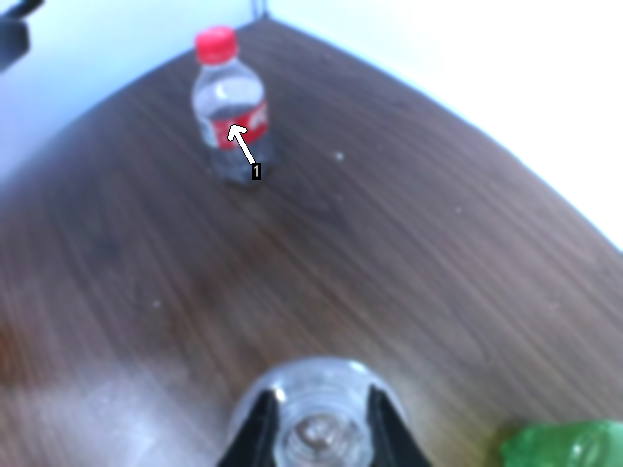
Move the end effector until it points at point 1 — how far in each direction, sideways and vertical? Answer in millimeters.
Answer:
left: 68 mm / up: 63 mm
